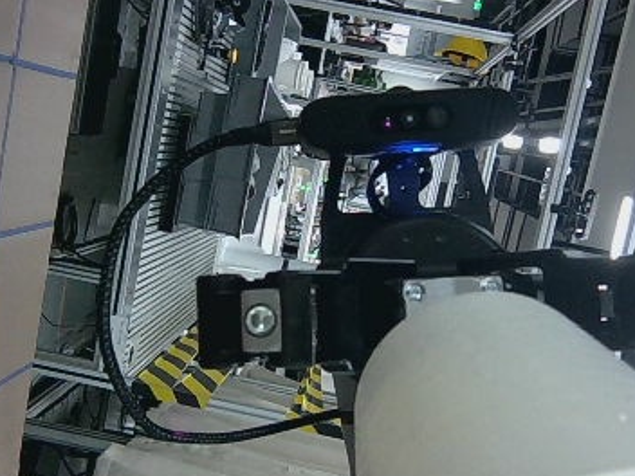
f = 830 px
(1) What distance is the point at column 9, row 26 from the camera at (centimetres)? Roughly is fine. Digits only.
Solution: 107
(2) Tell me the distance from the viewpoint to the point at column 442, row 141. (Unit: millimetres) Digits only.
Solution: 326
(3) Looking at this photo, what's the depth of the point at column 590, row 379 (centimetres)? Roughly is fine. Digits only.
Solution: 14
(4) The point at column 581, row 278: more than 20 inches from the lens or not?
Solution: Nope.
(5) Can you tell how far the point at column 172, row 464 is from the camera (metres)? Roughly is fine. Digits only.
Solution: 1.87
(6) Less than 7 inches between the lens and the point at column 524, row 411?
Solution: Yep.
